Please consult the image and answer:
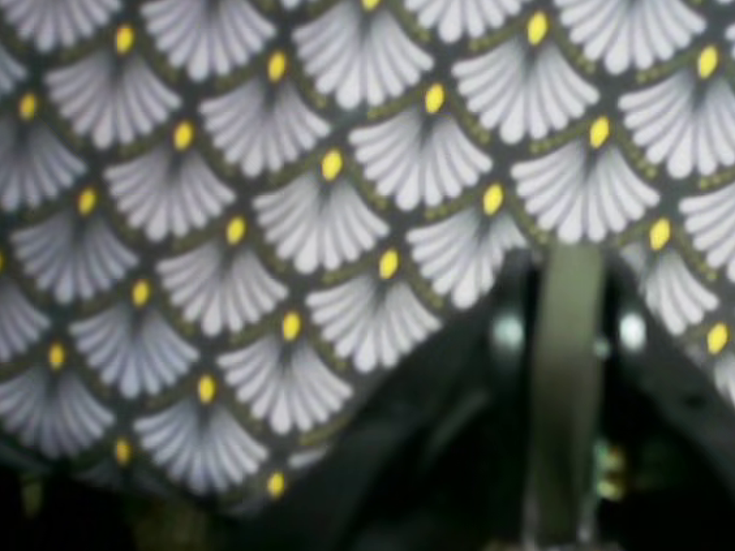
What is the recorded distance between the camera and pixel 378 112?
174 mm

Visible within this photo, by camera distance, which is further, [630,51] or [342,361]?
[342,361]

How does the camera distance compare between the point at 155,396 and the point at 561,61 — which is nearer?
the point at 561,61

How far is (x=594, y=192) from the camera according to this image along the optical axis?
15.5 cm

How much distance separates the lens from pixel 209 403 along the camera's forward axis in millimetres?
187

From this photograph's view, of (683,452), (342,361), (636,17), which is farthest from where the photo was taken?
(342,361)

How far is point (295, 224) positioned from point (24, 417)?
3.40 inches

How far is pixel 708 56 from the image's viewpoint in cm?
14.8

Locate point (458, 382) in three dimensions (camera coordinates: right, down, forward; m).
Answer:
(0.011, 0.013, 0.089)

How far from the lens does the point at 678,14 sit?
5.93 inches

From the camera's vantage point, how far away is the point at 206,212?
0.188m

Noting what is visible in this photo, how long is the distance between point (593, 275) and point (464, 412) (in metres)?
0.031

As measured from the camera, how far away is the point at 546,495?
0.099 metres

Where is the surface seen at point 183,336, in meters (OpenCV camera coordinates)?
(-0.043, 0.016, 0.189)

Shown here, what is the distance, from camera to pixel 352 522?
0.222 ft

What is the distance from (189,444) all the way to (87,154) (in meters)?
0.075

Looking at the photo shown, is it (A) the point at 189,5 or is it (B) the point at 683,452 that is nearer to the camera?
(B) the point at 683,452

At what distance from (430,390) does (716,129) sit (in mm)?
103

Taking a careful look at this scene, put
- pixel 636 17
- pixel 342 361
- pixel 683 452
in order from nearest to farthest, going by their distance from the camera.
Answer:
1. pixel 683 452
2. pixel 636 17
3. pixel 342 361

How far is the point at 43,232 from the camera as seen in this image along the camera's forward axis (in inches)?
7.93

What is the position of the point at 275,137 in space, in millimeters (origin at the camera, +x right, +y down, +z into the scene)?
(-20, -32, 182)

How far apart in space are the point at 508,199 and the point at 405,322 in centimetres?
3.8

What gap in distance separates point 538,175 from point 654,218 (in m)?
0.028
